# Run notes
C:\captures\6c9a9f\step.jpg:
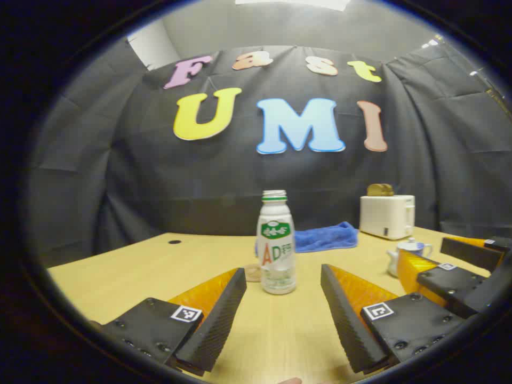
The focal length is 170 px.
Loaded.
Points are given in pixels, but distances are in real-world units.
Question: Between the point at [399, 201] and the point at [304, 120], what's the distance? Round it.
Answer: 0.55 m.

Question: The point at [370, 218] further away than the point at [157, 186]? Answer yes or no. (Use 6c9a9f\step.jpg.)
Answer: No.

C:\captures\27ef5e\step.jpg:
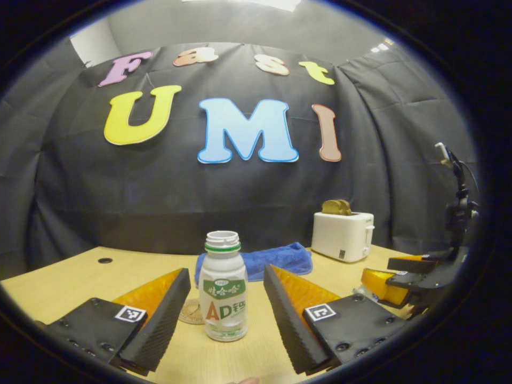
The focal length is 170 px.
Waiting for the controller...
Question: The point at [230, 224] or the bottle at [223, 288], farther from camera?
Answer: The point at [230, 224].

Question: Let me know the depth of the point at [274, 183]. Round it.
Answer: 0.64 m.

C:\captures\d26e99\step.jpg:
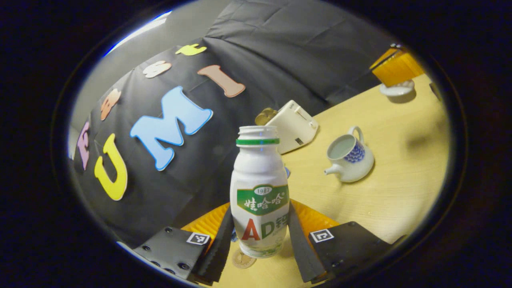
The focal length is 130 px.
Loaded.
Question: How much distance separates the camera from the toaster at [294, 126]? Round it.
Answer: 0.39 m.

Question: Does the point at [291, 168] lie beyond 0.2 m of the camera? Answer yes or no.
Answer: Yes.

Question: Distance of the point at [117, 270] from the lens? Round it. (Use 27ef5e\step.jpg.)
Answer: 0.34 m.

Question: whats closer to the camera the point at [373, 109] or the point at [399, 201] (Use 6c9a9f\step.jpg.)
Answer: The point at [399, 201].

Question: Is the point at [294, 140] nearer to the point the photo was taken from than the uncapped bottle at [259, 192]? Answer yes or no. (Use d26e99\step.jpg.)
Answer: No.

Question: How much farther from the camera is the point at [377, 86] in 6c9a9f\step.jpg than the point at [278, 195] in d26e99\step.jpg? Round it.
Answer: 0.53 m.

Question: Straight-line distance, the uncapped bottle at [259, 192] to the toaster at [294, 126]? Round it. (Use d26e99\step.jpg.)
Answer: 0.34 m.

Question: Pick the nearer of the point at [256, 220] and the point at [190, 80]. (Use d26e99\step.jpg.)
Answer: The point at [256, 220].

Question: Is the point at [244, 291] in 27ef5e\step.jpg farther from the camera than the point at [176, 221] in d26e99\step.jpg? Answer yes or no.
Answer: No.

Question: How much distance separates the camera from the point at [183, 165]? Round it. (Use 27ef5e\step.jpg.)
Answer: 0.56 m.

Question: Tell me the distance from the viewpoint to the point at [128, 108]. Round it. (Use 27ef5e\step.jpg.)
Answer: 0.49 m.

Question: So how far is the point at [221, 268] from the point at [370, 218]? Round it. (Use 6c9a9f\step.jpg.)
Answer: 0.57 m.

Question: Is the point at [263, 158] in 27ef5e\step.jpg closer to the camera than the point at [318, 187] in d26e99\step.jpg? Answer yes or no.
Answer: No.

